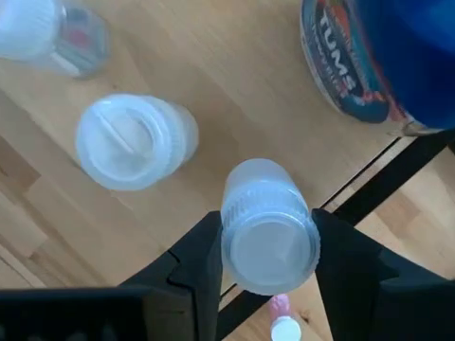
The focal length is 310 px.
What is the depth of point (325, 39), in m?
0.111
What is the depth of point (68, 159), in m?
0.307
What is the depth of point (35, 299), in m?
0.035
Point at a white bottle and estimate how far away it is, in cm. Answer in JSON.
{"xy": [45, 33], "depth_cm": 10.5}
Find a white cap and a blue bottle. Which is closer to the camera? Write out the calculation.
White cap: at (138, 131), depth ≈ 9.9 cm
Blue bottle: at (418, 62), depth ≈ 7.1 cm
Compare the depths: 7.1 < 9.9
Closer to the camera: blue bottle
